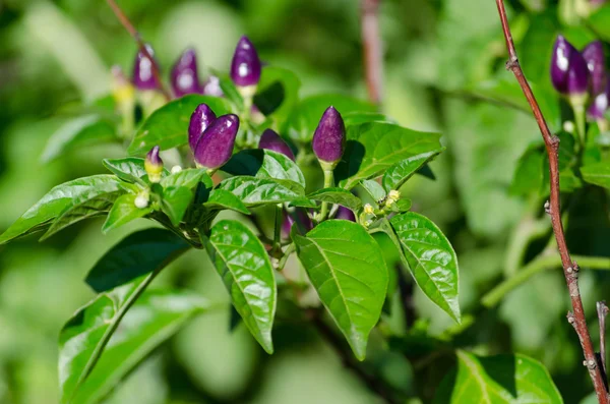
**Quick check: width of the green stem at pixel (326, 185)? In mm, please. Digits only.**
2

